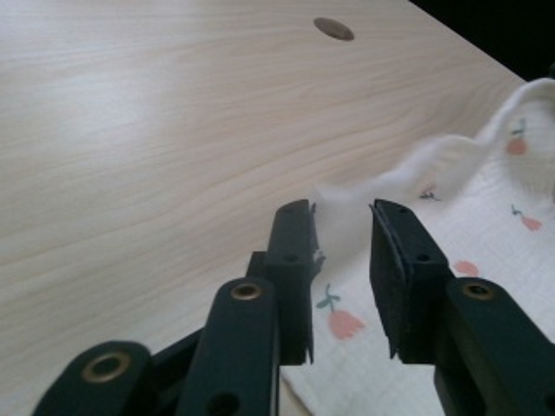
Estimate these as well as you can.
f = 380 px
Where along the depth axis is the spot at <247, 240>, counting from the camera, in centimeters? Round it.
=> 20 centimeters.
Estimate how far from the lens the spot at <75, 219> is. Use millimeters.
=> 184 millimeters.
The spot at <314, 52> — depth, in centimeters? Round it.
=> 37 centimeters.
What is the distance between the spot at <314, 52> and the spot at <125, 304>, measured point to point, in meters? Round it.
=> 0.30 meters.
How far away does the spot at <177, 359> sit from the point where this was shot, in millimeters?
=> 68 millimeters.
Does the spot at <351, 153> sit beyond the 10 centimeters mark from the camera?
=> Yes.
